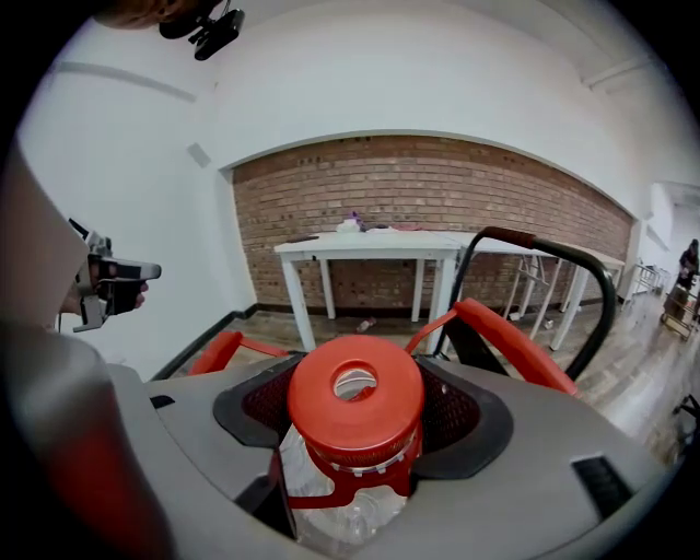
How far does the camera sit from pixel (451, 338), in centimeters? 58.4 centimeters
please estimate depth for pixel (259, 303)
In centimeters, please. 158.9 centimeters
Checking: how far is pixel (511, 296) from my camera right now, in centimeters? 108.0 centimeters
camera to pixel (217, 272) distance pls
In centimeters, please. 124.5 centimeters
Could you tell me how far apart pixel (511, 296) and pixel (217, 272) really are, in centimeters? 256.9 centimeters
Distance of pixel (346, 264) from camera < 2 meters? yep
